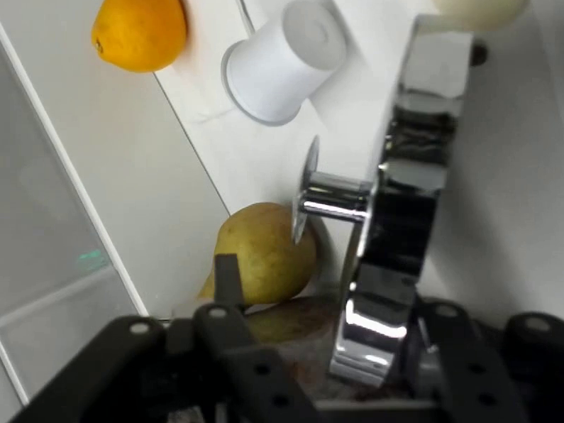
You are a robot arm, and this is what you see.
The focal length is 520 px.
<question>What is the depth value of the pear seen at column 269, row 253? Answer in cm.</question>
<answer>~31.9 cm</answer>
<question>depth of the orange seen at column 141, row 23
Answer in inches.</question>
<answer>~13.4 in</answer>
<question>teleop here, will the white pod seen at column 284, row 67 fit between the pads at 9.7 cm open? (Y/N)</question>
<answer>Y</answer>
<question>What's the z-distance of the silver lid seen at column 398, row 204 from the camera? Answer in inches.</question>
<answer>~5.0 in</answer>
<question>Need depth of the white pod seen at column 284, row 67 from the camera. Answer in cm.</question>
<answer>~24.0 cm</answer>
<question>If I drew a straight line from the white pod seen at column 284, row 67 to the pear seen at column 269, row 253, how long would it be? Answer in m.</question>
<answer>~0.120 m</answer>
